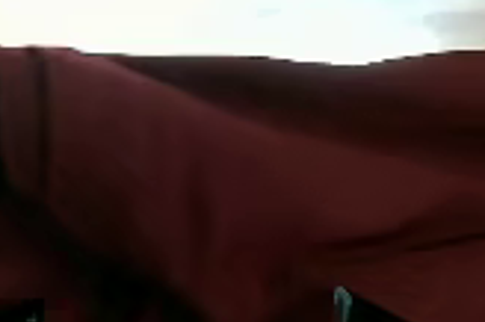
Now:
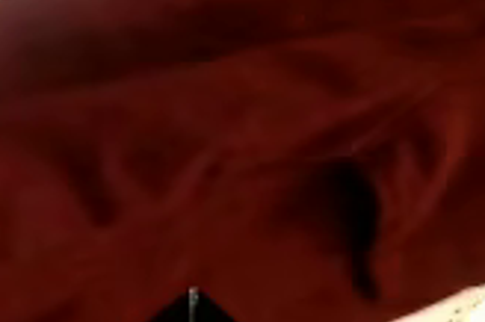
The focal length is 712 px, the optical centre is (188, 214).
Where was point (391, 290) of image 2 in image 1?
out of view
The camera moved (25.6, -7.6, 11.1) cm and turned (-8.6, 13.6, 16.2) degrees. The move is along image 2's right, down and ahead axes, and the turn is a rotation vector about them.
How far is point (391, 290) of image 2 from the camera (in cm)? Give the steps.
Match in image 1: out of view, so can't triangulate
Depth by eye ≈ 29.0 cm
